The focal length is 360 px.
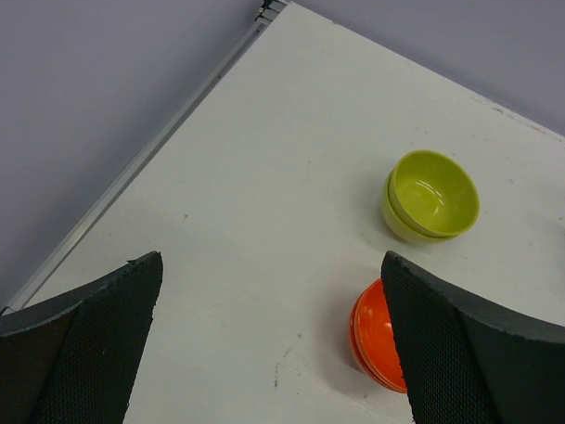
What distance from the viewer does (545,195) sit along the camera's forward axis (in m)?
0.556

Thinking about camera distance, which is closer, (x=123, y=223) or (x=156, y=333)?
(x=156, y=333)

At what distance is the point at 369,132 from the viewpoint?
21.67 inches

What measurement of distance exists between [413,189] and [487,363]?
0.424 m

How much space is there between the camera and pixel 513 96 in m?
0.633

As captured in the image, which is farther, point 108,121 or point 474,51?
point 474,51

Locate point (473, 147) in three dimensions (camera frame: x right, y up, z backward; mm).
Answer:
(308, 105, -576)

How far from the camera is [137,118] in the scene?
478 mm

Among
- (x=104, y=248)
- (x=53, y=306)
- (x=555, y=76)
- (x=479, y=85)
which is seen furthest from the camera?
(x=479, y=85)

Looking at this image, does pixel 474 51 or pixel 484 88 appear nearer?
pixel 474 51

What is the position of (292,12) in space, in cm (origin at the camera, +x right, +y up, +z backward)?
(1.8, 36.0, -65.4)

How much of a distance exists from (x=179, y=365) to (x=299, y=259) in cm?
17.4

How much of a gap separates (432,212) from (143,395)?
0.393 metres

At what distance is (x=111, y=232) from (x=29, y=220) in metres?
0.080

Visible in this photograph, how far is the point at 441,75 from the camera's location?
2.166 ft

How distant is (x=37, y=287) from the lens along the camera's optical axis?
0.377 metres

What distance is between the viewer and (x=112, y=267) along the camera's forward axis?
0.393 m

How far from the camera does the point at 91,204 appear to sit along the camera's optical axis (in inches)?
18.27

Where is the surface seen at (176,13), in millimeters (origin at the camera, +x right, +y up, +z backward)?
(-134, 251, -461)

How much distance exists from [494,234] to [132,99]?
0.518 metres

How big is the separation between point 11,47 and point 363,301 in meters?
0.364

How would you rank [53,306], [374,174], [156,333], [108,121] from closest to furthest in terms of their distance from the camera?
1. [53,306]
2. [156,333]
3. [108,121]
4. [374,174]

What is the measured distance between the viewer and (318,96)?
0.567 meters
